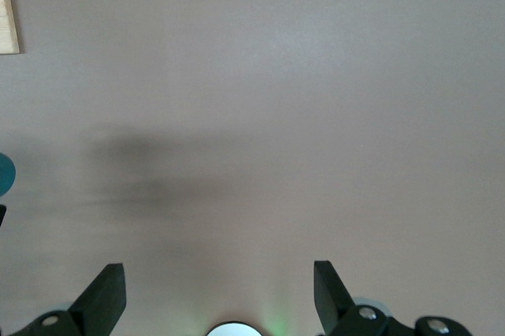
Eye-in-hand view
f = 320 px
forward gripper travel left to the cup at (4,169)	27.3 cm
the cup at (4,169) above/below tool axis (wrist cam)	up by 0.3 cm
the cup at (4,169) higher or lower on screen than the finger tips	higher
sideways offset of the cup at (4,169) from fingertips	left by 30.8 cm
